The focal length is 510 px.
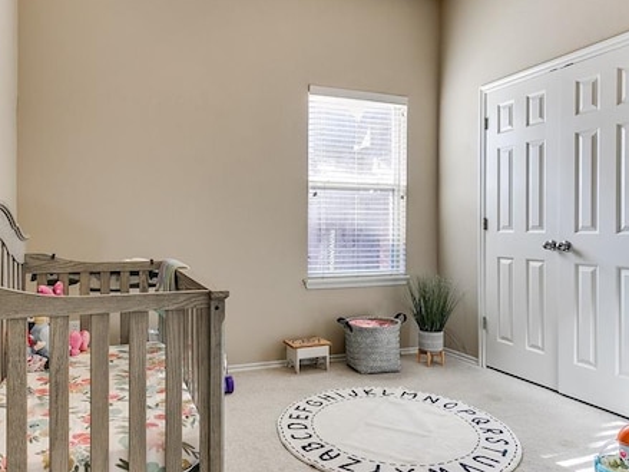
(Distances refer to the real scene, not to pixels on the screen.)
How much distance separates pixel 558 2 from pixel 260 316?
2.74 metres

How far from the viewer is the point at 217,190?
3374mm

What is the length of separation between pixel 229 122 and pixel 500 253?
2062 mm

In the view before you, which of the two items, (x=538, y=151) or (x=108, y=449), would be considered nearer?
(x=108, y=449)

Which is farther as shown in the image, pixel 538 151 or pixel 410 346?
pixel 410 346

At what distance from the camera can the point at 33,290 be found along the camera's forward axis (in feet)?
8.62

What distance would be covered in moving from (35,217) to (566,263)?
317 centimetres

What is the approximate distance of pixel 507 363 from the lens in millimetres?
3479

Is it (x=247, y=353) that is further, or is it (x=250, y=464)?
(x=247, y=353)

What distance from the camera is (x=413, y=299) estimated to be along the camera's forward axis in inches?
152

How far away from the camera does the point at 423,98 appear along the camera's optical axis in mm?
4028

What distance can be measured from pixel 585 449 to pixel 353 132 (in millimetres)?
2445

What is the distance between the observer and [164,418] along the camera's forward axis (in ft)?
4.98

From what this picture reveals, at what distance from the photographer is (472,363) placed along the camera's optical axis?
373cm

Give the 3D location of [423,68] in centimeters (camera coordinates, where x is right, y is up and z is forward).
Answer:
(86, 134, 401)

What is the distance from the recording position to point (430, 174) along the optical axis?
409cm

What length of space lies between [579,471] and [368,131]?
8.37 feet

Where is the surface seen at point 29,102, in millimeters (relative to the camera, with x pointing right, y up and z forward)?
(-1695, 792, 2922)

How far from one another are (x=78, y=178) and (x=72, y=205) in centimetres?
17

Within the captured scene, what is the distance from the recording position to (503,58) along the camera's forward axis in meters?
3.46

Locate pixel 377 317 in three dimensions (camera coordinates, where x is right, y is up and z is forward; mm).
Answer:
(465, -606, 3814)

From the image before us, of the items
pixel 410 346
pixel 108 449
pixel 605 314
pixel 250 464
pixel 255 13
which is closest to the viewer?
pixel 108 449

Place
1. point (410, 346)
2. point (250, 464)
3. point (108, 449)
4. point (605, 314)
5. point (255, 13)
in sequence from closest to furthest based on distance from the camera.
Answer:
point (108, 449), point (250, 464), point (605, 314), point (255, 13), point (410, 346)
